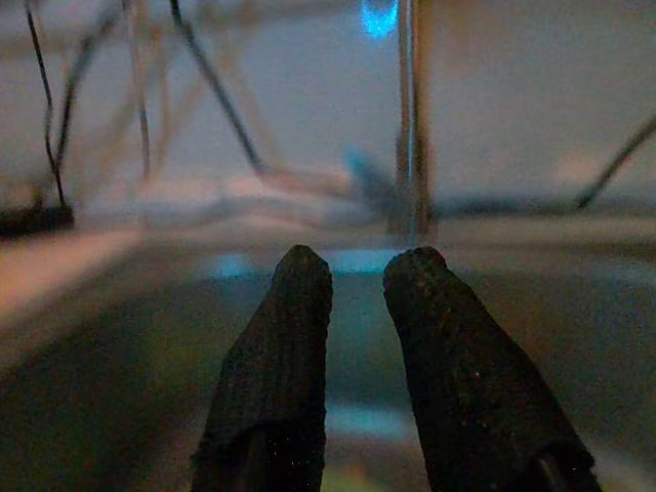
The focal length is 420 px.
What's the length of the vector from the point at [605, 193] to the point at [565, 58]?
[a] 9.8 in
[b] 41.1 in
[c] 4.8 in
[d] 20.1 in
[c] 4.8 in
In terms of depth, which comes first from the camera: the point at [561, 178] or the point at [267, 224]?
[a] the point at [267, 224]
[b] the point at [561, 178]
[b] the point at [561, 178]
Determine whether the point at [522, 106] or the point at [499, 358] is closer to the camera.
[a] the point at [522, 106]
[b] the point at [499, 358]
[b] the point at [499, 358]
How far back from the lens is the point at [565, 58]?
[a] 20.1 in
[b] 13.2 in
[b] 13.2 in
Which is farther away in this picture, the point at [442, 299] or the point at [605, 193]?
[a] the point at [442, 299]
[b] the point at [605, 193]
[b] the point at [605, 193]
